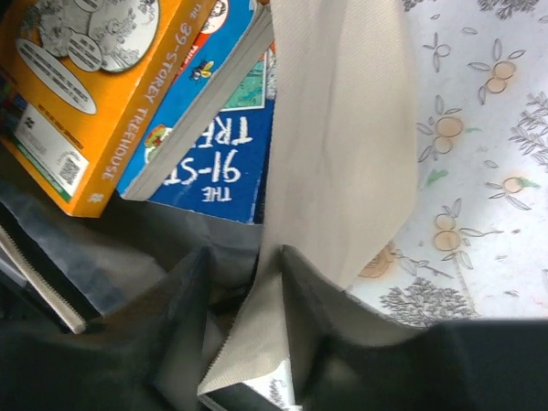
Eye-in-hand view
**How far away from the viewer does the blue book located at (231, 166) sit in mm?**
224mm

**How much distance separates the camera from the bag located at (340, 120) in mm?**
197mm

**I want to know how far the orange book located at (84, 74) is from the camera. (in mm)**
212mm

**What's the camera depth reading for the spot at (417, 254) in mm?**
224mm

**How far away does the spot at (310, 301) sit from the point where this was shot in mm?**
92mm

